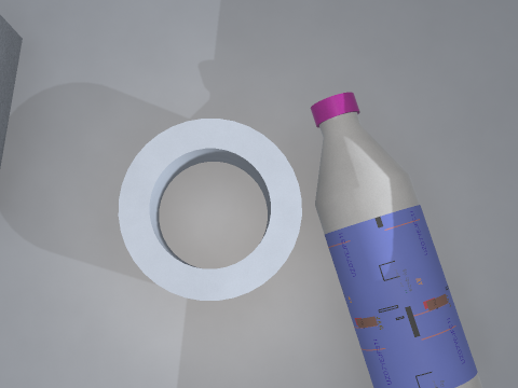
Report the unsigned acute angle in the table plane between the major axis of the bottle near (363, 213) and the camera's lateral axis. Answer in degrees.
73
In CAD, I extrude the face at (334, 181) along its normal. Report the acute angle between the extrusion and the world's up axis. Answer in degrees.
50
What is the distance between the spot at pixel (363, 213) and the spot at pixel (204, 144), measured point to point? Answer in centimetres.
10.7
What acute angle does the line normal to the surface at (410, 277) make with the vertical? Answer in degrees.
8
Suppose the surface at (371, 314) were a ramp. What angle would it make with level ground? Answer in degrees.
46
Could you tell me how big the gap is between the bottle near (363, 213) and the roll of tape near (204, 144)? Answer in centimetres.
1.0
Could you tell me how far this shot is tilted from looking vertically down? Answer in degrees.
7
